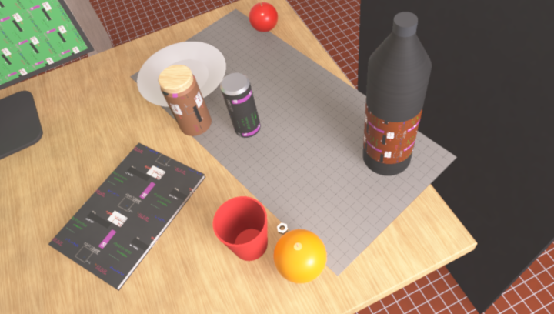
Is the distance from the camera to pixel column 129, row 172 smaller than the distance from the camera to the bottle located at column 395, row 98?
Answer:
Nope.
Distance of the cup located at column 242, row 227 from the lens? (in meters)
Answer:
Depth: 0.752 m.
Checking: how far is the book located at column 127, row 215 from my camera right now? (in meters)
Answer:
The depth is 0.800 m.
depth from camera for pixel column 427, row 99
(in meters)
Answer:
Looks like 1.183 m.
